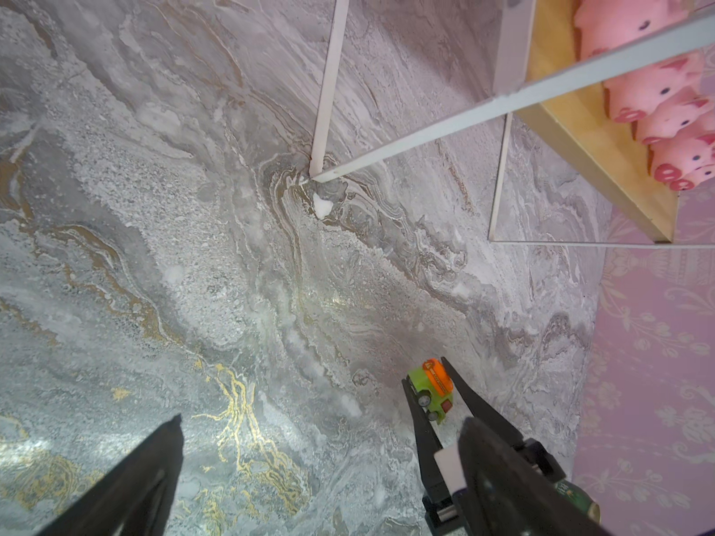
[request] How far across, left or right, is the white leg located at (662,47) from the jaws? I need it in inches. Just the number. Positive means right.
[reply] +3.8
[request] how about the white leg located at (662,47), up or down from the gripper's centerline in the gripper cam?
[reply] up
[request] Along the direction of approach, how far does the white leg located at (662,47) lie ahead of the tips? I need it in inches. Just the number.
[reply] 1.6
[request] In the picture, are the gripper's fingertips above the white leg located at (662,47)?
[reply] no
